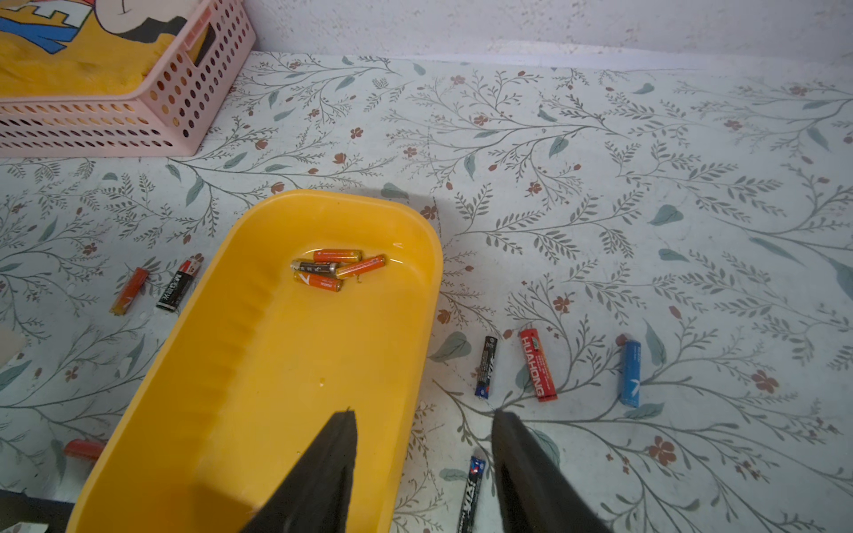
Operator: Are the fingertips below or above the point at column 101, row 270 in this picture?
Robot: In the picture, the fingertips are below the point at column 101, row 270.
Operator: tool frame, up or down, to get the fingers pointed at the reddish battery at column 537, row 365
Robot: Move down.
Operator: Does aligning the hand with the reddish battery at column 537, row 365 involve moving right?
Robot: Yes
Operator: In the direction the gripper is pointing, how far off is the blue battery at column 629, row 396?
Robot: Around 8.3 cm forward.
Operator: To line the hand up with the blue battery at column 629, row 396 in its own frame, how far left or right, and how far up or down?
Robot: Move the gripper 14.1 cm to the right and 8.1 cm down.
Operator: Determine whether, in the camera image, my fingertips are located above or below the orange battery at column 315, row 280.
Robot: In the camera image, the fingertips are below the orange battery at column 315, row 280.
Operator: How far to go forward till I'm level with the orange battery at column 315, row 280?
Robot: 16.5 cm.
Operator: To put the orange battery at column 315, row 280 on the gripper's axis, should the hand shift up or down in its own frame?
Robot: Move down.
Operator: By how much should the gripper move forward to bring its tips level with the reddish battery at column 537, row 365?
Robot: 10.0 cm or so.
